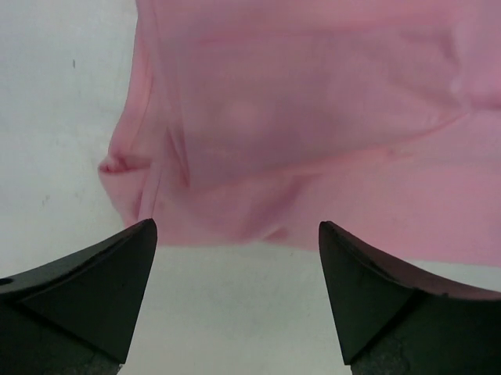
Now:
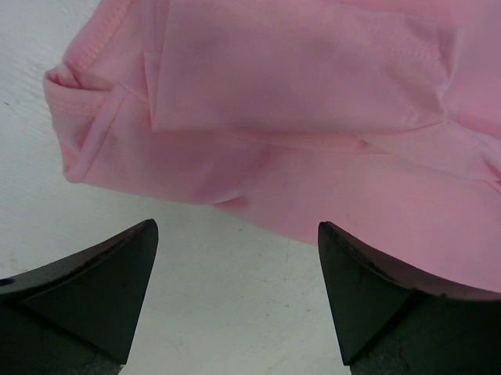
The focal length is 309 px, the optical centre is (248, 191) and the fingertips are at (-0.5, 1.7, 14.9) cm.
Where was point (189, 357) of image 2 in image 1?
out of view
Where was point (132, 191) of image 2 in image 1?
[187, 244]
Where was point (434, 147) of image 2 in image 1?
[465, 138]
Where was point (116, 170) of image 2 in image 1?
[169, 230]
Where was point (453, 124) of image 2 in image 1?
[481, 113]
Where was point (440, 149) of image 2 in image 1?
[473, 139]
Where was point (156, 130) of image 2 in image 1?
[194, 188]
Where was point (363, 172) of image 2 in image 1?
[398, 177]
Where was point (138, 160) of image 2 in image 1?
[186, 217]
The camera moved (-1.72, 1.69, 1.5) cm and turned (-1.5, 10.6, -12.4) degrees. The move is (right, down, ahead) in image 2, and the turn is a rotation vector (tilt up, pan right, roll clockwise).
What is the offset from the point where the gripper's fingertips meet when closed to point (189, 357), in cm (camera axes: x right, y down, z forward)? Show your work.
Same point in image 1: out of view, so can't triangulate
Depth by eye ≈ 29.5 cm
Right of the camera ≈ -5.7 cm
Down from the camera ≈ 16.1 cm
Offset = (right, down, depth) - fingertips = (-5.7, 16.1, 29.5) - (-0.5, 1.7, 14.9) = (-5.2, 14.4, 14.6) cm
Between the fingers? no
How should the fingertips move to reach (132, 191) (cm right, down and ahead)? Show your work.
Same point in image 1: (187, 244)
Lens distortion: small
With the camera's turn undone = (187, 244) rotated by (1.5, -10.6, 12.4) degrees = (115, 217)
Disparity in y = 217 - 191 = 26 px
Pixels from centre = 217 - 191 = 26 px
Depth = (focal length * move down - pixels from centre * move ahead) / disparity = (309 * 1.69 - 26 * 1.5) / 26 = (522.21 - 39) / 26 = 483.21 / 26 = 18.6 cm
Right of the camera = (x - centre x) * depth / focal length = (132 - 248) * 18.6 / 309 = -7.0 cm
Down from the camera = (y - centre y) * depth / focal length = (191 - 191) * 18.6 / 309 = 0.0 cm
Offset = (right, down, depth) - fingertips = (-7.0, 0.0, 18.6) - (-0.5, 1.7, 14.9) = (-6.5, -1.7, 3.7) cm
Between the fingers? no
